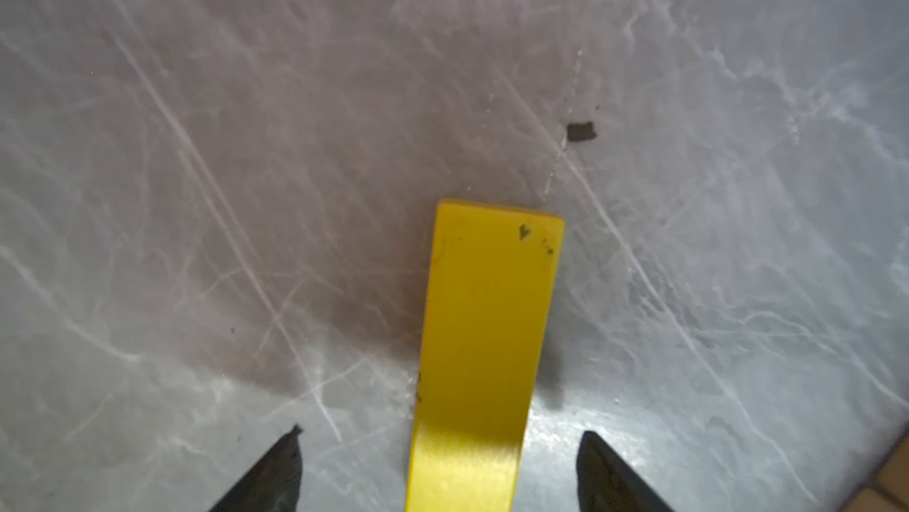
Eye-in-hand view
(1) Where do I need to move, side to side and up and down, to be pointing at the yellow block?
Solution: right 1.1 cm / up 2.6 cm
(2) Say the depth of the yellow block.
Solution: about 8.8 cm
